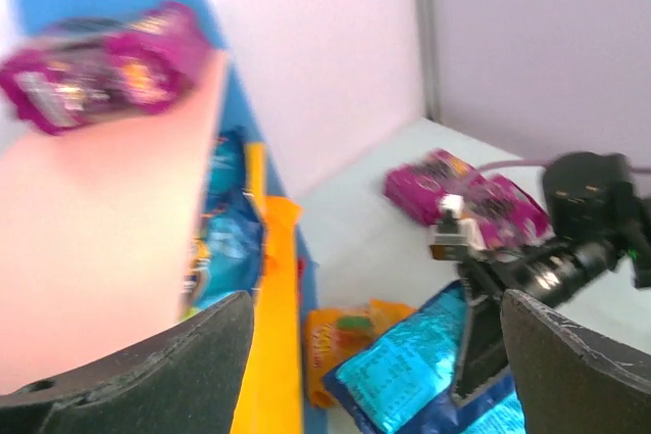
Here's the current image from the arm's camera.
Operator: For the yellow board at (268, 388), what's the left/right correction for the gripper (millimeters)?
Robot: Left 122 millimetres.
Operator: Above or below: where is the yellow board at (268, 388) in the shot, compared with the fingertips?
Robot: Below.
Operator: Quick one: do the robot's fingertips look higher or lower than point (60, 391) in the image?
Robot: Higher.
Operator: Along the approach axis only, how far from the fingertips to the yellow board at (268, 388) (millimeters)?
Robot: 105 millimetres.
